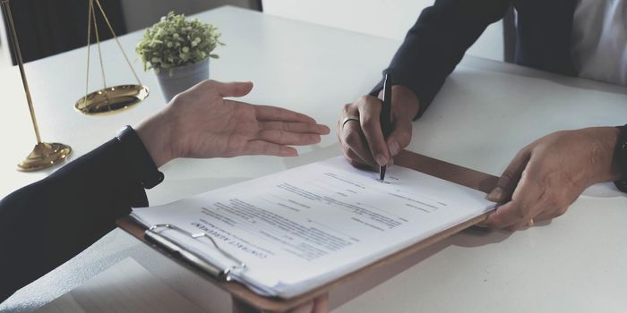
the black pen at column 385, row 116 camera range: 97.5 centimetres
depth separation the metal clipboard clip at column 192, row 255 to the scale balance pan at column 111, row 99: 37.0 centimetres
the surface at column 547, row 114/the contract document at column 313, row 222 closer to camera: The contract document at column 313, row 222
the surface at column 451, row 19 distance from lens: 119.9 centimetres
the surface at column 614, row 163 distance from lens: 91.6 centimetres
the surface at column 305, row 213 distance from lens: 85.1 centimetres
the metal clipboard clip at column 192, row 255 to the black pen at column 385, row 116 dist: 29.0 centimetres
